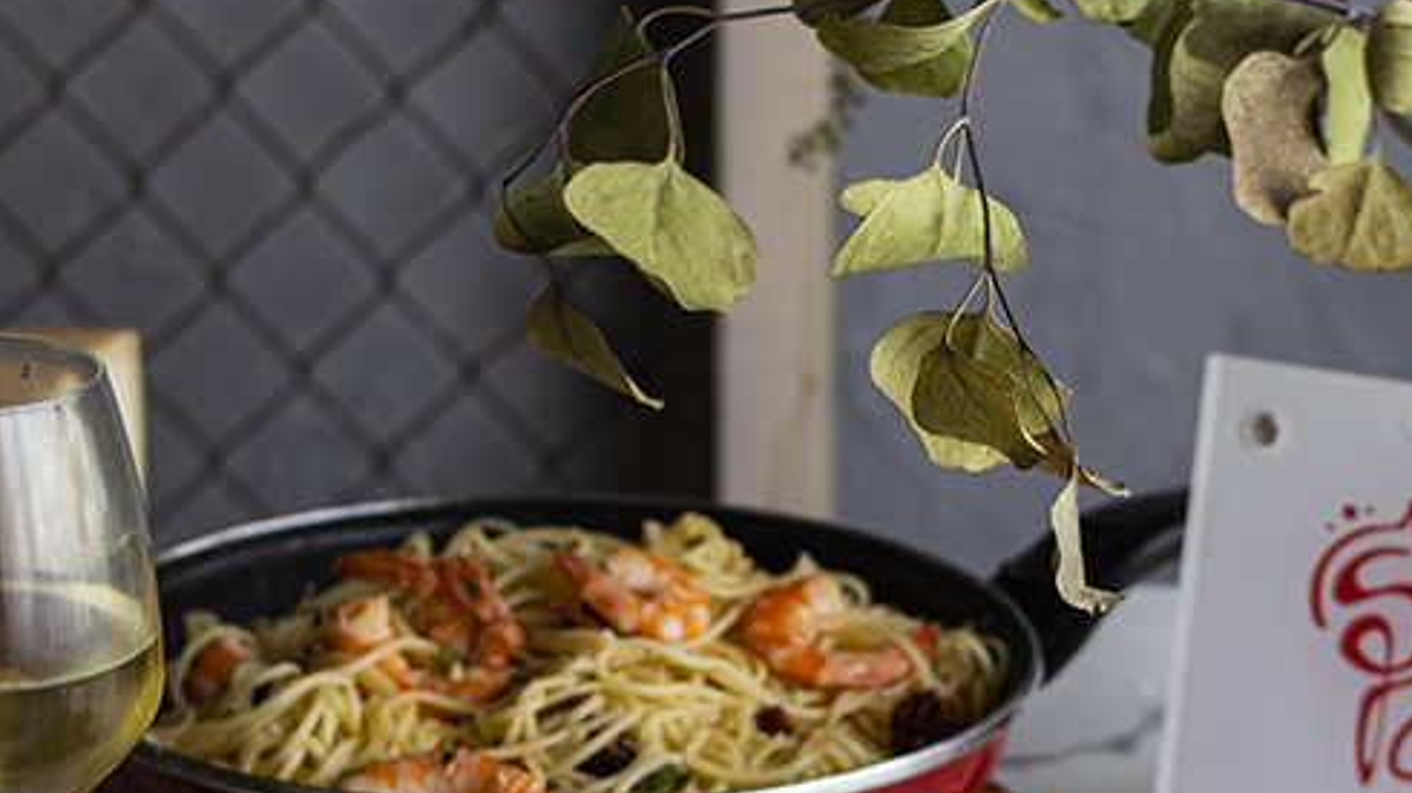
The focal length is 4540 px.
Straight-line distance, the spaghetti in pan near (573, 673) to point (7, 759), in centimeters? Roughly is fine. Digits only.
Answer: 26
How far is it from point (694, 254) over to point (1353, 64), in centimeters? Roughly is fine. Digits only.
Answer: 22
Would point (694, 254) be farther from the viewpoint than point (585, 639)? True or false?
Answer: False
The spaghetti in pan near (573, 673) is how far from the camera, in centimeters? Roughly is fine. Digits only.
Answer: 134
